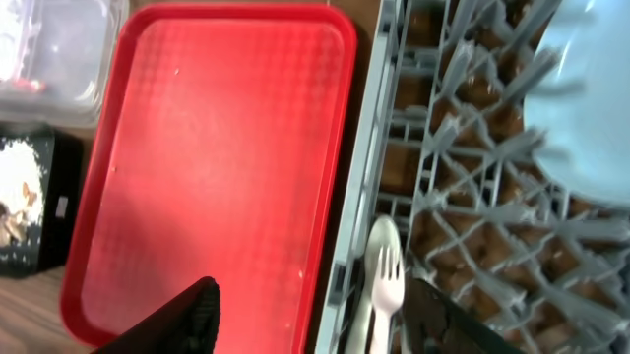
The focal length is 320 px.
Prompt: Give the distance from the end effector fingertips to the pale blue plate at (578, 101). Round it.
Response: about 26 centimeters

